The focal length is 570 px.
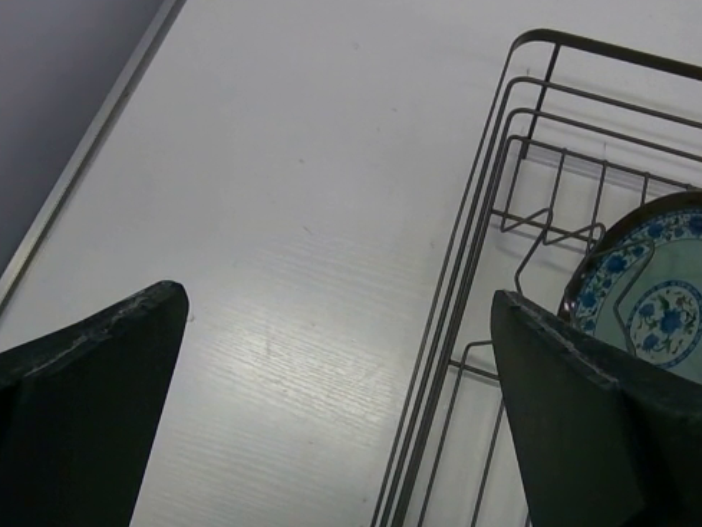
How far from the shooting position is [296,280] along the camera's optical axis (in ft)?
1.29

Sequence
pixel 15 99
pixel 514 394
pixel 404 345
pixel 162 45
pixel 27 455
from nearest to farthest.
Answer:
pixel 27 455, pixel 514 394, pixel 404 345, pixel 15 99, pixel 162 45

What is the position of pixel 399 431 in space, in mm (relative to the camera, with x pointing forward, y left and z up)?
(359, -31, -105)

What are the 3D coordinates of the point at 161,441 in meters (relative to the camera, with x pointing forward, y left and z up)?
(0.362, 0.120, -0.112)

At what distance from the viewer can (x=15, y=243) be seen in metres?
0.44

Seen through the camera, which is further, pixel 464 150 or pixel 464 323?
pixel 464 150

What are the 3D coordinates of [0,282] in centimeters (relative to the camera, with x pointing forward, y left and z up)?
(40.4, 25.1, -1.3)

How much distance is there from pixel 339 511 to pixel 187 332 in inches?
5.96

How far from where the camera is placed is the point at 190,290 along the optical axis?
394mm

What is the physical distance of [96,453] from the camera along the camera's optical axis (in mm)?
104

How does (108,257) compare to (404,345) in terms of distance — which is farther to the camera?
(108,257)

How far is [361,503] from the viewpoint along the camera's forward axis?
0.35 metres

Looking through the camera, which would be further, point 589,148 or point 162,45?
point 162,45

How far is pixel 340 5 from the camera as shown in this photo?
18.60 inches

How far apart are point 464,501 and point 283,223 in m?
0.22

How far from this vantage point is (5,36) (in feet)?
1.24

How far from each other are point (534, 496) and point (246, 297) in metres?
0.30

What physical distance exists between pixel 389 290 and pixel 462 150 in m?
0.12

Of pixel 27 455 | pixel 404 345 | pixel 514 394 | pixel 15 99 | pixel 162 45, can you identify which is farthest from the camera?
pixel 162 45

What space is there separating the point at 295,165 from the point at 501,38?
20.5 cm

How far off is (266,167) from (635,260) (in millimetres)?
262

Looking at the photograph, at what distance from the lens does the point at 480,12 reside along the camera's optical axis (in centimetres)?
46.6

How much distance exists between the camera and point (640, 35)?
0.46m
